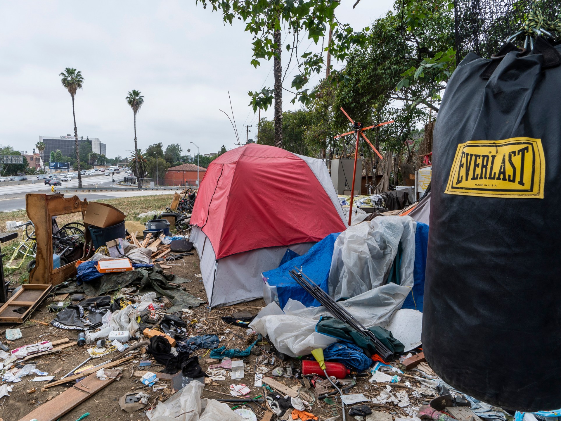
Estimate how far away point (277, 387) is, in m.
2.947
